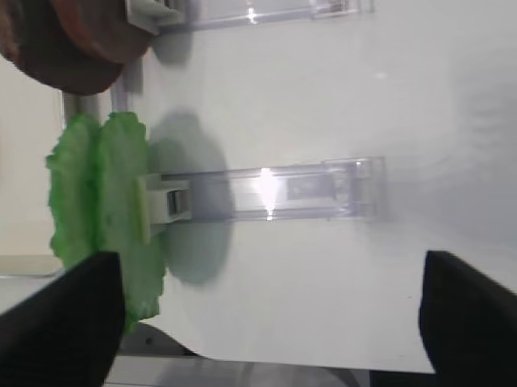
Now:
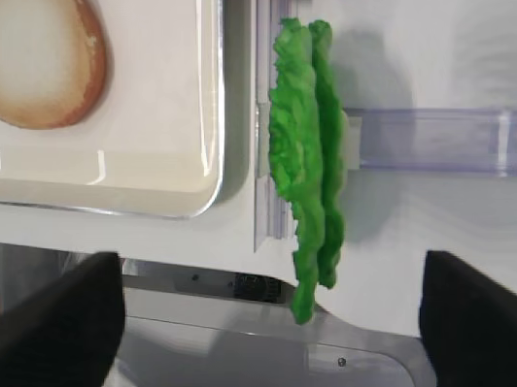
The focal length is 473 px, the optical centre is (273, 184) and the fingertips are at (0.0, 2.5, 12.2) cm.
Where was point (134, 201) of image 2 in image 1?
[16, 265]
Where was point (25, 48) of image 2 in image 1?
out of view
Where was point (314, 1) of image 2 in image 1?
[144, 93]
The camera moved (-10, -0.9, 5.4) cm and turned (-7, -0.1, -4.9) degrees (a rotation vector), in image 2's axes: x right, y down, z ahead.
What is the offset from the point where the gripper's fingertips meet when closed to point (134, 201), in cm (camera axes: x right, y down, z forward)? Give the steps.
Match in image 1: (16, 265)
Lens distortion: small
Corrected for the turn = (16, 265) rotated by (7, 0.1, 4.9) degrees = (16, 185)
Parallax in x = 16 - 134 = -118 px
Pixels from centre = 16 - 273 = -257 px
Depth = (focal length · move right - pixels from centre · move ahead) / parallax = (473 · (-10) - (-257) · 5.4) / (-118) = (-4730 - (-1387.8)) / (-118) = -3342.2 / (-118) = 28.3 cm
Right of the camera = (x - centre x) · depth / focal length = (134 - 273) · 28.3 / 473 = -8.3 cm
Down from the camera = (y - centre y) · depth / focal length = (201 - 184) · 28.3 / 473 = 1.0 cm
From the fingertips = (right, down, depth) - fingertips = (-8.3, 1.0, 28.3) - (0.0, 2.5, 12.2) = (-8.3, -1.5, 16.1) cm
Would the fingertips close on that exact spot? no
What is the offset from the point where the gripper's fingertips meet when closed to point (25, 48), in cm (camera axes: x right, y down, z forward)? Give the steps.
Match in image 1: out of view, so can't triangulate
Depth ≈ 28.2 cm
Right of the camera ≈ -14.6 cm
Down from the camera ≈ -8.1 cm
From the fingertips = (right, down, depth) - fingertips = (-14.6, -8.1, 28.2) - (0.0, 2.5, 12.2) = (-14.6, -10.6, 16.0) cm
Would the fingertips close on that exact spot? no
